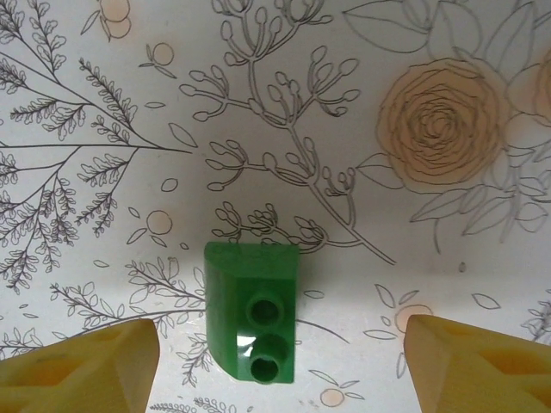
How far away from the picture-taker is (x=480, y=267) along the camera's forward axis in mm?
110

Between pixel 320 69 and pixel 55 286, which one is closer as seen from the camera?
pixel 320 69

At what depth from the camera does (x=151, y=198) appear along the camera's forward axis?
0.115 m

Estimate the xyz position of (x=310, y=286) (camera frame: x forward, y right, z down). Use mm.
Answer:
(116, 11, 28)

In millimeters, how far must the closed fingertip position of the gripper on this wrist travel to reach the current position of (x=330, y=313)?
30

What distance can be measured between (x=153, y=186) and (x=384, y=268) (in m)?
0.083

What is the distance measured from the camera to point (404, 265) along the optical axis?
11.2cm

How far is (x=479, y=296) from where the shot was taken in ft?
0.368

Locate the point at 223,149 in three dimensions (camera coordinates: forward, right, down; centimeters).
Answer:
(11.0, -1.8, -1.9)

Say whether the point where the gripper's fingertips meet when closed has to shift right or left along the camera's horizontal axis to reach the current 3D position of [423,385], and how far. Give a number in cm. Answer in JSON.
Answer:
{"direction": "right", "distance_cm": 3.6}

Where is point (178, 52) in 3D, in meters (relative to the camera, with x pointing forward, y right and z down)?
(0.105, -0.031, -0.048)

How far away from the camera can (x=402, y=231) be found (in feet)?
0.362

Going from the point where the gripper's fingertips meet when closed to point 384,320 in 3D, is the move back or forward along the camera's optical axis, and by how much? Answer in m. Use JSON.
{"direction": "forward", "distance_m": 0.023}

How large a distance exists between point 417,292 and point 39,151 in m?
0.139

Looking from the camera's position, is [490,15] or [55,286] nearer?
[490,15]

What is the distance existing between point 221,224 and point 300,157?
0.035 m

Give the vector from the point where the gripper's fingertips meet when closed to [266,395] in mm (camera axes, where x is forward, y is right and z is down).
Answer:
(32, -6, 36)

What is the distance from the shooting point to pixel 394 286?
0.374 feet

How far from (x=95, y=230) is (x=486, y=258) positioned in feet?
0.440

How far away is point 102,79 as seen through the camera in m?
0.109

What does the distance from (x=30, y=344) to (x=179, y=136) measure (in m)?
0.102

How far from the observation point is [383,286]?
4.50 inches

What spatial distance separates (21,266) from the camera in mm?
124

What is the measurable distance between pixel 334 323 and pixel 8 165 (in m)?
0.127
